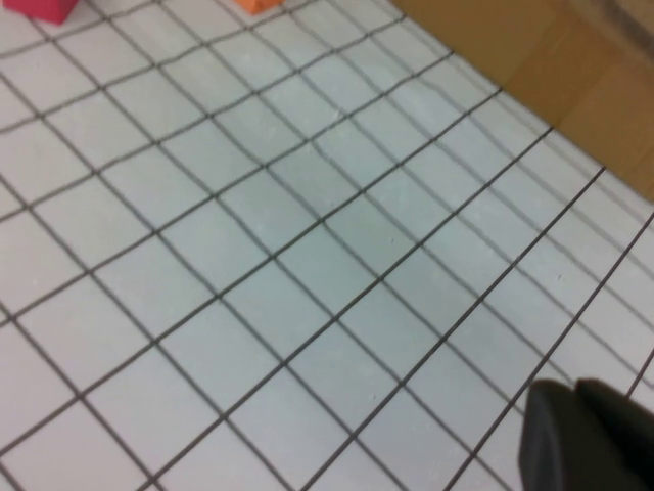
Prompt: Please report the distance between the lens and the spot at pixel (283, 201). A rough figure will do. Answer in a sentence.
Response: The distance from the camera to the spot at pixel (283, 201) comes out to 35 cm.

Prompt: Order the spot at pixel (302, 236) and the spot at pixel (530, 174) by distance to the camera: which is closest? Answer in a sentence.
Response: In the comparison between the spot at pixel (302, 236) and the spot at pixel (530, 174), the closer to the camera is the spot at pixel (302, 236).

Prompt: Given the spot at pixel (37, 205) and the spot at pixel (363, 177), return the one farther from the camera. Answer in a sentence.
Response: Of the two, the spot at pixel (37, 205) and the spot at pixel (363, 177), the farther is the spot at pixel (363, 177).

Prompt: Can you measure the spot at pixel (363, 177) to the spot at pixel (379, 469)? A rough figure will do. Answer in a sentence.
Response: The spot at pixel (363, 177) and the spot at pixel (379, 469) sit about 17 cm from each other.

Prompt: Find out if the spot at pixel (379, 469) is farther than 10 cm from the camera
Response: Yes.

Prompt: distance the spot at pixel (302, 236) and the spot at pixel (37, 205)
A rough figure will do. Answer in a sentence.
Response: The distance from the spot at pixel (302, 236) to the spot at pixel (37, 205) is 14 cm.

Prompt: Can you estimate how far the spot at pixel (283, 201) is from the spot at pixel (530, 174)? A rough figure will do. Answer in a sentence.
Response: From the spot at pixel (530, 174) to the spot at pixel (283, 201) it is 18 cm.

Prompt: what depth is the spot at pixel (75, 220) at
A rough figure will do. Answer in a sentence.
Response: The spot at pixel (75, 220) has a depth from the camera of 31 cm.

